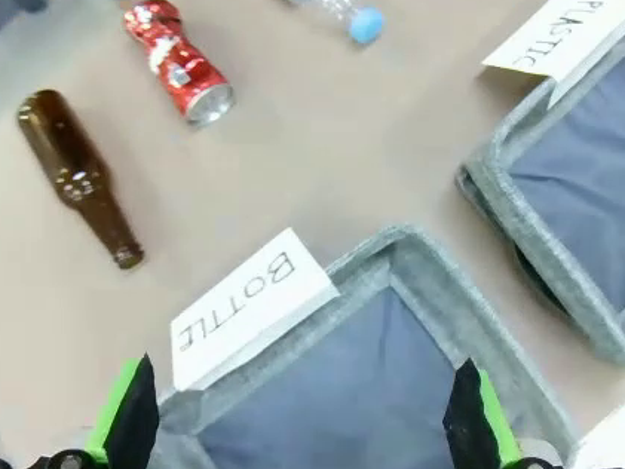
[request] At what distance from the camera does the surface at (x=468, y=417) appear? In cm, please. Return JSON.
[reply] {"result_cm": 12.7}
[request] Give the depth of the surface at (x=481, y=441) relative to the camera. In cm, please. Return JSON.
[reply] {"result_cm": 11.5}
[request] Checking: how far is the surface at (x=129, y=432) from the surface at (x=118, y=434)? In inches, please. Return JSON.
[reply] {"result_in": 0.3}
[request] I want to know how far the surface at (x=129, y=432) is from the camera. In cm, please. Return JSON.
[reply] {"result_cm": 11.7}
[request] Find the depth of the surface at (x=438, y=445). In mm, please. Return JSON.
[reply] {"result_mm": 393}
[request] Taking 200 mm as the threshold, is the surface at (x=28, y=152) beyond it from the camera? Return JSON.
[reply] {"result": true}
